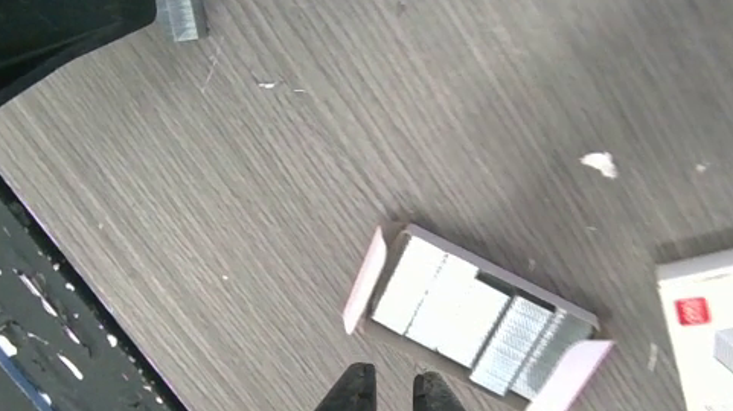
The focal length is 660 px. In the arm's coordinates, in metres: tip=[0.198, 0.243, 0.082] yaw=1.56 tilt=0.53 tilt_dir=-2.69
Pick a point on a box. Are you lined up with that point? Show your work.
Box: pixel (720, 288)
Where the gripper would land: (446, 284)
Gap right in the picture ≈ 0.076 m
Gap up in the picture ≈ 0.009 m
Picture right, in the arm's axes = (cos(yaw), sin(yaw)) = (cos(1.56), sin(1.56)) = (0.011, 1.000)
Picture up, in the arm's axes = (-sin(yaw), cos(yaw)) = (-1.000, 0.011)
Move = gap right × picture right + gap up × picture up = 0.076 × (0.011, 1.000) + 0.009 × (-1.000, 0.011) = (-0.008, 0.076) m
Target = tip + move = (0.198, 0.243) + (-0.008, 0.076) = (0.190, 0.319) m
Length of the move = √((-0.008)² + 0.076²) = 0.076 m
Lined up (within 0.02 m)? 0.076 ≥ 0.02, so no
